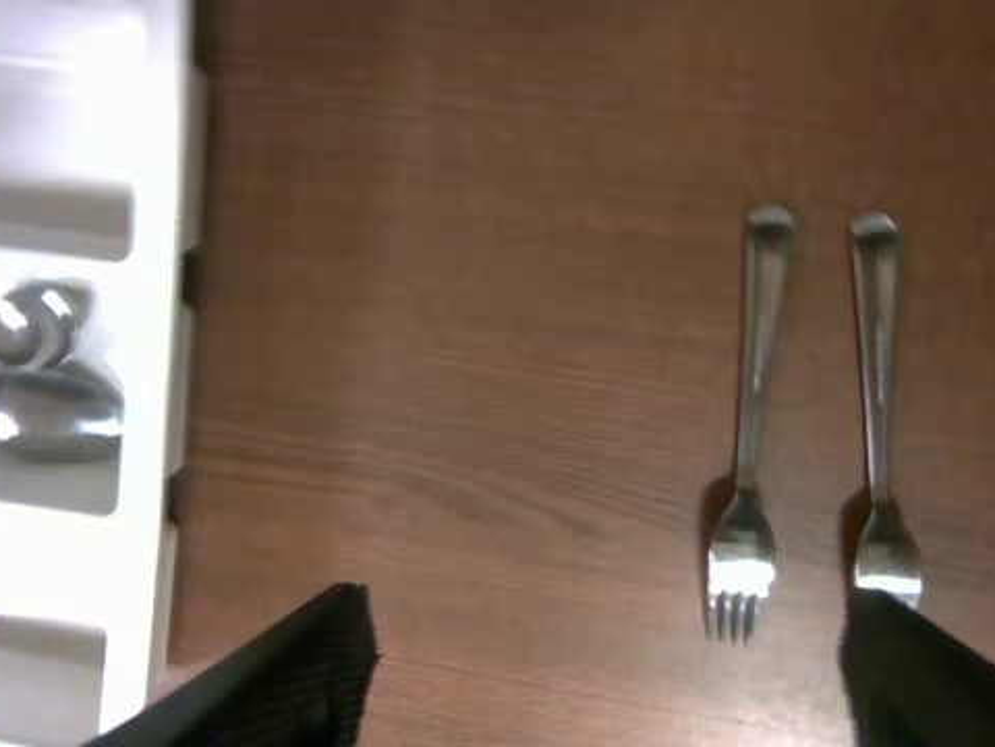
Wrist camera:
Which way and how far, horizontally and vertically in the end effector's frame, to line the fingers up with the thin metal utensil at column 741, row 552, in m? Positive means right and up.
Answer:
(0.059, -0.118)
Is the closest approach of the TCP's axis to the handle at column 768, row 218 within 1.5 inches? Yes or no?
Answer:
no
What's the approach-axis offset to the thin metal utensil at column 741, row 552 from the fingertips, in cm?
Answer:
15.6
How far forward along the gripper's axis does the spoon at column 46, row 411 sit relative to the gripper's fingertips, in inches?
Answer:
7.9
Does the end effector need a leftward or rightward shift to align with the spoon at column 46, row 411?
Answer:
left
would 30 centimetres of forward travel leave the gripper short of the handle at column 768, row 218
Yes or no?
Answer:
no
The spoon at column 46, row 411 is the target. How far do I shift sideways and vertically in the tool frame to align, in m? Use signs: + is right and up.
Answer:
(-0.258, -0.075)
